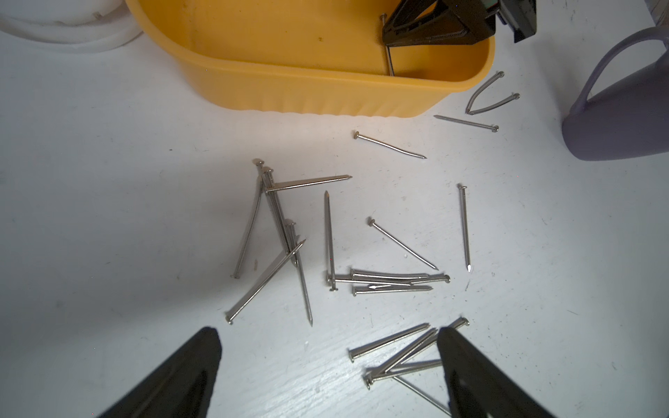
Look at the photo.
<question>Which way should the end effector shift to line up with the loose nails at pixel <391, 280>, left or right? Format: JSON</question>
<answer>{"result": "right"}</answer>
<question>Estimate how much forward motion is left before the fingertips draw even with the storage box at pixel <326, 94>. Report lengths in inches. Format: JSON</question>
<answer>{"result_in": 4.7}</answer>
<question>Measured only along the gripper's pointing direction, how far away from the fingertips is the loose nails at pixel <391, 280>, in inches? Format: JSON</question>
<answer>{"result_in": 3.3}</answer>
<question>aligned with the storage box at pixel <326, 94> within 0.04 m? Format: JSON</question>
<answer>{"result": false}</answer>
